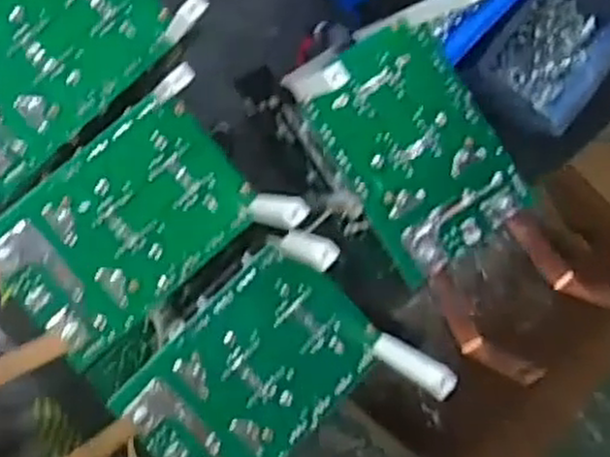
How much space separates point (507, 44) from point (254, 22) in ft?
0.74

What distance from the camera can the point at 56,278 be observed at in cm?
45.7

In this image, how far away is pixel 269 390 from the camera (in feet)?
1.67

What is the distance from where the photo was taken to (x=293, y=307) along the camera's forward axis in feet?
1.67

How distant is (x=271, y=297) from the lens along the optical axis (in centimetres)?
50.5

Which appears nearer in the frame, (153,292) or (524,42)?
(153,292)

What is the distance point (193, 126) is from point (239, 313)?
130mm

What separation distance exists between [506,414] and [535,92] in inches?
30.62

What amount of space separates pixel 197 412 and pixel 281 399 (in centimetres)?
5.8

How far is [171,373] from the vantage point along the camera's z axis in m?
0.49

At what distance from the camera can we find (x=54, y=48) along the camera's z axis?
44.6cm

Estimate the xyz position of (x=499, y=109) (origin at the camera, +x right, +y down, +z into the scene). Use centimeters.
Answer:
(16.2, -10.5, 65.3)

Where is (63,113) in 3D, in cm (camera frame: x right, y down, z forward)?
(-16.0, -7.5, 45.1)

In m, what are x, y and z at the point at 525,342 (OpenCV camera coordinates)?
(0.354, 0.181, 1.348)

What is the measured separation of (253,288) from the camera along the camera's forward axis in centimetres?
50.1

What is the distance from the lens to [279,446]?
20.21 inches

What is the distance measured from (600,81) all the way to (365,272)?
0.851 ft

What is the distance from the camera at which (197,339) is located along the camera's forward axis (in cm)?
49.1

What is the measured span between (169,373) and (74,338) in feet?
0.22

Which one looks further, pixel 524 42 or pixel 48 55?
pixel 524 42
